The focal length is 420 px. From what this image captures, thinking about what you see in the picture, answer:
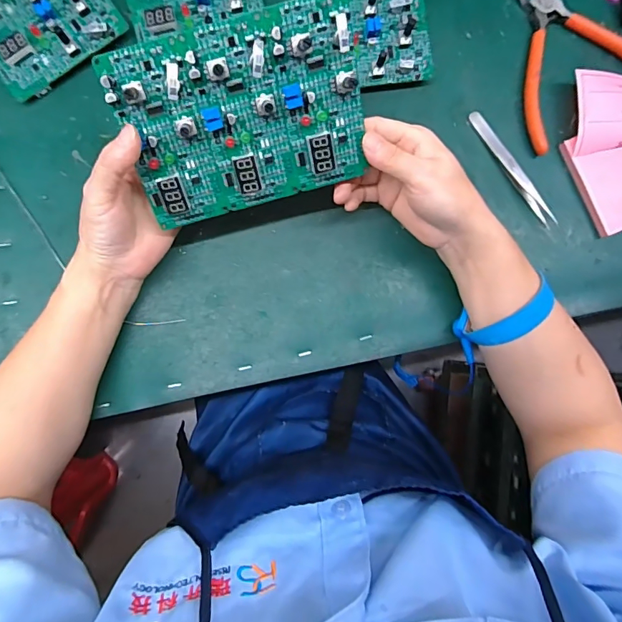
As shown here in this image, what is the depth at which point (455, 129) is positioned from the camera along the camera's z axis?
36.4 centimetres

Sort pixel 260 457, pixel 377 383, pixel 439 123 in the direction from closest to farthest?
pixel 439 123
pixel 260 457
pixel 377 383

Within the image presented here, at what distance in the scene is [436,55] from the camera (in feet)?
1.202

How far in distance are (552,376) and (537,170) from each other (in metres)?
0.175

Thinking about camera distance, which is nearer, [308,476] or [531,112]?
[308,476]

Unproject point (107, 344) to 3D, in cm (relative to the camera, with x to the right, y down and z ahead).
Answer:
(-15.0, 2.5, 29.7)

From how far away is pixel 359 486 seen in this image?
259 millimetres

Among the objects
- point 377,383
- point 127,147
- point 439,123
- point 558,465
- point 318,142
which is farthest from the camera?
point 377,383

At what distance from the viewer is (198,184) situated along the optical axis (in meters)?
0.277

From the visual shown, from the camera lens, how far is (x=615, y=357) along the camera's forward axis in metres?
1.190

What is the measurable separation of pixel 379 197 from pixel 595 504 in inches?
9.68

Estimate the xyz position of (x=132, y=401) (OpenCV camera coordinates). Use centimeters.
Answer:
(-14.2, 7.2, 32.4)

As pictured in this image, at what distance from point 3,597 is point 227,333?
0.207 meters

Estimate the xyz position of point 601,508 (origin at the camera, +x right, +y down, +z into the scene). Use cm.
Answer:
(17.4, 11.9, 26.4)

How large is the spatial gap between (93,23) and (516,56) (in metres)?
0.348

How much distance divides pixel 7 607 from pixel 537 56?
0.528 m

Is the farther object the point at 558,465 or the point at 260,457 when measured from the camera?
the point at 260,457

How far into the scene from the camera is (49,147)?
13.04 inches

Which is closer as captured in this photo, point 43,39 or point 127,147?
point 127,147

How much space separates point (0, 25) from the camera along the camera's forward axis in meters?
0.319

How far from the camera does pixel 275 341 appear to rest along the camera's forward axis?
1.120 ft

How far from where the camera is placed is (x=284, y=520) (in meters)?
0.273

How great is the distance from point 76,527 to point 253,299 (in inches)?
32.50
